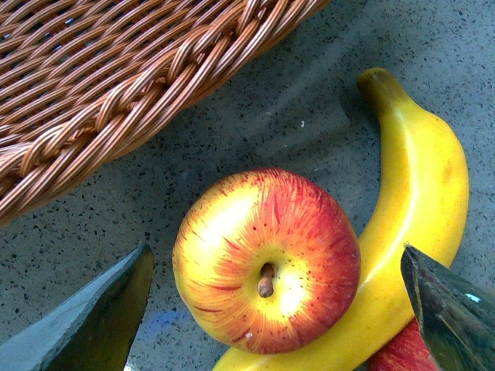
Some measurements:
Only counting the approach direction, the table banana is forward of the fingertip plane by 4.7 cm.
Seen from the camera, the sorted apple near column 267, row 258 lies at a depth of 10.8 cm.
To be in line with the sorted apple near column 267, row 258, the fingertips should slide 0.2 cm left.
